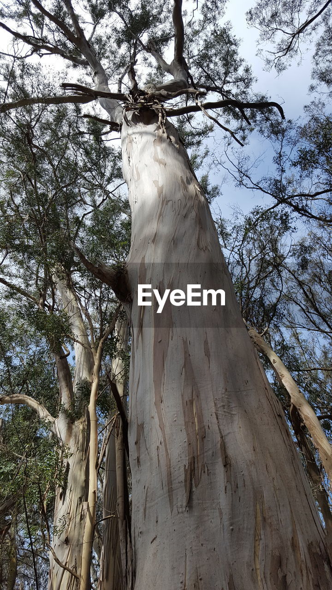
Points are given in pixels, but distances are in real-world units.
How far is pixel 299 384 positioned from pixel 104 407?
8.86 ft

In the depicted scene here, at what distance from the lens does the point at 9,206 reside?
16.0 feet

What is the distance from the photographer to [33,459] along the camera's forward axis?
8.85 ft

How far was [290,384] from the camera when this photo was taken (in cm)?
209

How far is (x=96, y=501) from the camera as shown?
1858 mm

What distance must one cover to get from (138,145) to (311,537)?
7.50 feet

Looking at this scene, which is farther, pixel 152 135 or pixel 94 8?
pixel 94 8

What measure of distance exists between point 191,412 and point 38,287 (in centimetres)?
360

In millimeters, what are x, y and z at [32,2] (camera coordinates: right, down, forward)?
(-2058, -4534, 6031)

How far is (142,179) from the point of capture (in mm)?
2184

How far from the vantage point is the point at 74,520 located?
10.9 ft

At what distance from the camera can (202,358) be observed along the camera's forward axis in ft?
3.80

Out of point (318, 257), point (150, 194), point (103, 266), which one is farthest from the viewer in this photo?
point (318, 257)

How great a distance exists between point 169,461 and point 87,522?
1.08 meters

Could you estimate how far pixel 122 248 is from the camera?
4.29 meters

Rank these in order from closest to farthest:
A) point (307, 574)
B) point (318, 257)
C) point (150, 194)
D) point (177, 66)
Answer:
point (307, 574) → point (150, 194) → point (177, 66) → point (318, 257)

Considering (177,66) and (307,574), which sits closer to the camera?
(307,574)

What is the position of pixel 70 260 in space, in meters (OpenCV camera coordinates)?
(-0.97, -0.35, 3.97)

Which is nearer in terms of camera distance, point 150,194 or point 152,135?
point 150,194

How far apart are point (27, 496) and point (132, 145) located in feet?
8.27

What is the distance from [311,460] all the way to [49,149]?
5525 millimetres

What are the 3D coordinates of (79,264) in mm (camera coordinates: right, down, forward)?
(-908, -320, 4074)

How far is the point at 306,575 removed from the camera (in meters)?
0.78
